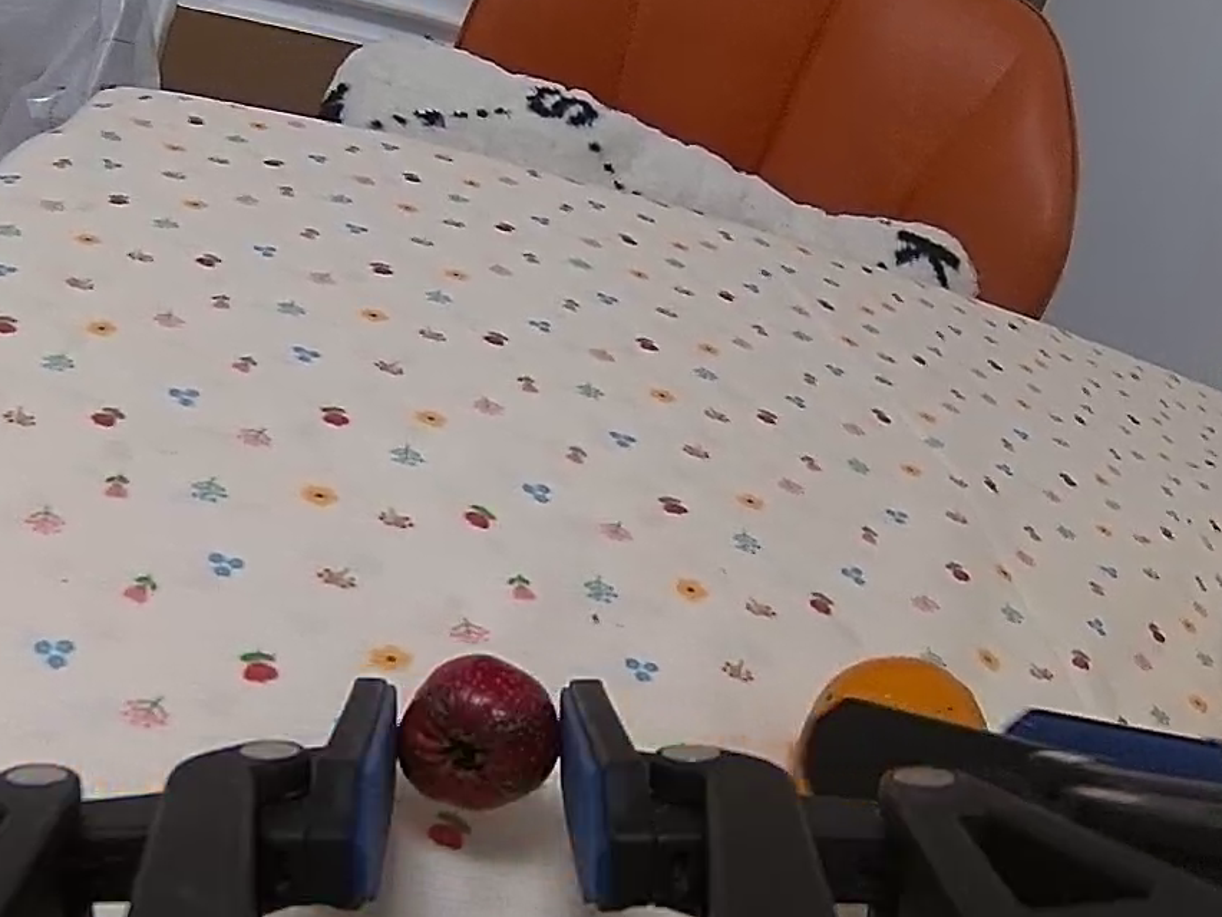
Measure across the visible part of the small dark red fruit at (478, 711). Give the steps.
True size ≈ 2.3 cm
Endpoints: (478, 655), (478, 810)
Size in the image = 810 − 655 = 155 px
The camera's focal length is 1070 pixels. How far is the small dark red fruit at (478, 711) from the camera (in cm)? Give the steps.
Distance from the camera = focal length × true size ÷ size in the image = 1070 × 2.3 ÷ 155 = 15.9 cm
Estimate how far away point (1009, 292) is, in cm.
67.4
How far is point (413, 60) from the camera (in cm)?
72.6
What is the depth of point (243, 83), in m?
1.503
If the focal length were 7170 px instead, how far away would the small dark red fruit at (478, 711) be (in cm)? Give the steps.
Distance from the camera = focal length × true size ÷ size in the image = 7170 × 2.3 ÷ 155 = 106.4 cm
